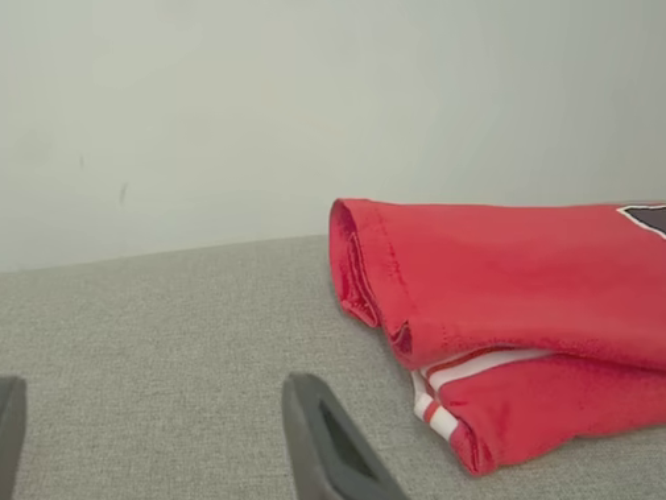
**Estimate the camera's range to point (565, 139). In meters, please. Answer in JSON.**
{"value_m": 0.617}

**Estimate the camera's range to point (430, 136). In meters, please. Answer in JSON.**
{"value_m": 0.598}

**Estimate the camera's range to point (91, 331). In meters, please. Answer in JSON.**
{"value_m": 0.332}

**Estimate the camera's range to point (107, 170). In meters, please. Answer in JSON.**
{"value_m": 0.564}

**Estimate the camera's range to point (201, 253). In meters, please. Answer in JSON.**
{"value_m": 0.423}

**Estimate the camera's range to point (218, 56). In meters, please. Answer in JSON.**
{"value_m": 0.542}

